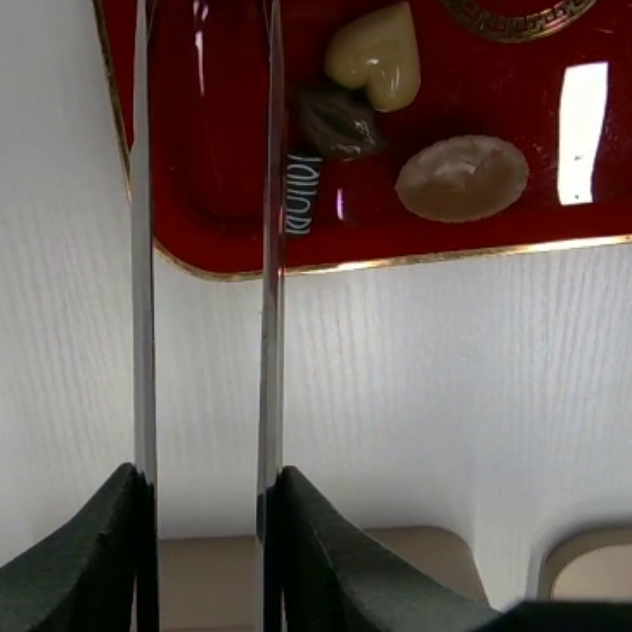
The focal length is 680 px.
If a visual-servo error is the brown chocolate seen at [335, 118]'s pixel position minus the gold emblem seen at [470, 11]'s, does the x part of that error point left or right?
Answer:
Left.
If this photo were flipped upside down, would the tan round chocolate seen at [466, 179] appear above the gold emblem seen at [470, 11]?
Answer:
Yes.
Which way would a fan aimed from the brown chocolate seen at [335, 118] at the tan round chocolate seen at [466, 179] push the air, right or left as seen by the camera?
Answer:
Right.
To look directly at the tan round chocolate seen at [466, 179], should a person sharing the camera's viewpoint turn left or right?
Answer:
Right.
